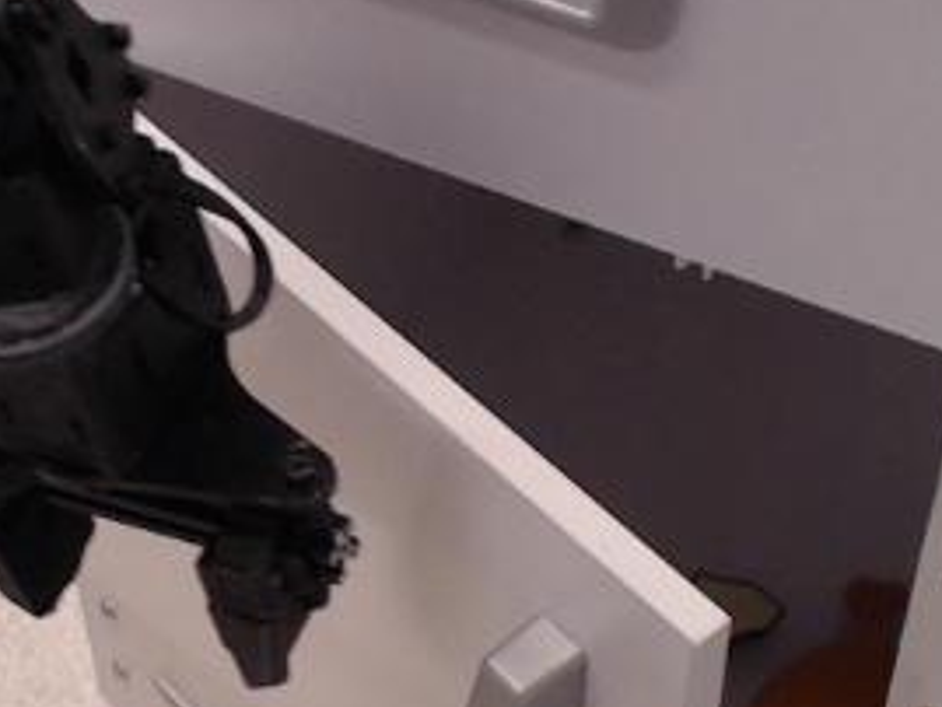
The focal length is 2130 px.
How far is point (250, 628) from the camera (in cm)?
41.5
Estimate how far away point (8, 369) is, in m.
0.366
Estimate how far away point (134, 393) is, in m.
0.393
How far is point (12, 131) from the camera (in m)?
0.347
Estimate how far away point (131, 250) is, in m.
0.373
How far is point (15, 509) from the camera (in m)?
0.443
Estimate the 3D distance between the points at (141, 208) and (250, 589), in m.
0.075
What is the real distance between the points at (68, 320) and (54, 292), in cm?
0.5
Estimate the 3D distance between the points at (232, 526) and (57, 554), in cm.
7.2
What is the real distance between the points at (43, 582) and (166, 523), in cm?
5.5
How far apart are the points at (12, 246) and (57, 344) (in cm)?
1.9
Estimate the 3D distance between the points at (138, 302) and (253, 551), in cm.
5.3
